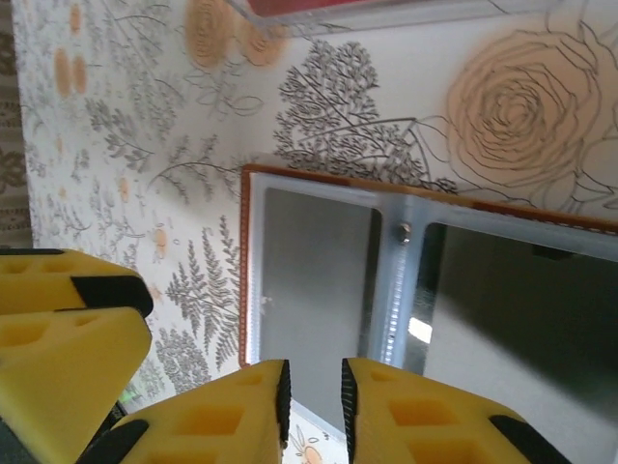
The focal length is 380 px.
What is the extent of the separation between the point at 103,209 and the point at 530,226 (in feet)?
0.997

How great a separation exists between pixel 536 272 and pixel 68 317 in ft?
0.402

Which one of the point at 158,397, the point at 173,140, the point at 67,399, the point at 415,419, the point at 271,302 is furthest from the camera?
the point at 158,397

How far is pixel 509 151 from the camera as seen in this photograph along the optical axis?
10.1 centimetres

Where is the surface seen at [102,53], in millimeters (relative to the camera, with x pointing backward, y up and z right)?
(-258, 123, -145)

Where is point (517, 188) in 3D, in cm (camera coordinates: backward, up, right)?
(-10.1, 1.2, 5.5)

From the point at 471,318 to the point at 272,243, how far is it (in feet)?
0.289

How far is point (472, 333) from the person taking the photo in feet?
0.340

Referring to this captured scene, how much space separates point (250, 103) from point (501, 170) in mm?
109

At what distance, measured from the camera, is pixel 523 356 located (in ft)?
0.313

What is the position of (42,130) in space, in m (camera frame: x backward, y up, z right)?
(-0.378, 0.102, -0.273)

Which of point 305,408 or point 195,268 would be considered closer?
point 305,408

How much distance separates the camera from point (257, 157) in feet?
0.552

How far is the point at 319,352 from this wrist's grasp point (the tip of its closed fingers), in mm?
56

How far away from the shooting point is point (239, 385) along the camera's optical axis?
0.075m

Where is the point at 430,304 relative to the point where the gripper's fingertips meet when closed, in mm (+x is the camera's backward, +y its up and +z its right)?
(-18, 14, 34)

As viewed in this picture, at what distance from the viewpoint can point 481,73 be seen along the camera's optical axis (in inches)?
4.02

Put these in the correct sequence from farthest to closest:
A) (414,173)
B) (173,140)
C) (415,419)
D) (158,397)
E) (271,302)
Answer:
(158,397), (173,140), (271,302), (414,173), (415,419)

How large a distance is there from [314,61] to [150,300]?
0.106m

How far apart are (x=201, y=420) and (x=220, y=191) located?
0.445ft

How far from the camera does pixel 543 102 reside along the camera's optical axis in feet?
0.307

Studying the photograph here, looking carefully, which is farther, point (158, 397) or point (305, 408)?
point (158, 397)

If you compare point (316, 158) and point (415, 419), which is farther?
point (316, 158)

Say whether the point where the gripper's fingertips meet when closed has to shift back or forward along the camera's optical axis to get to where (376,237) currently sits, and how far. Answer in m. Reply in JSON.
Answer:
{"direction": "forward", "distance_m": 0.027}

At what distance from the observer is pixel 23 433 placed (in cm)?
8.5

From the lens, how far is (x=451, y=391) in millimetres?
71

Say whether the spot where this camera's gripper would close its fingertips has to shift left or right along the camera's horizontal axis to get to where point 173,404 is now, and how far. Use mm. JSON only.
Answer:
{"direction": "left", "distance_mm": 26}
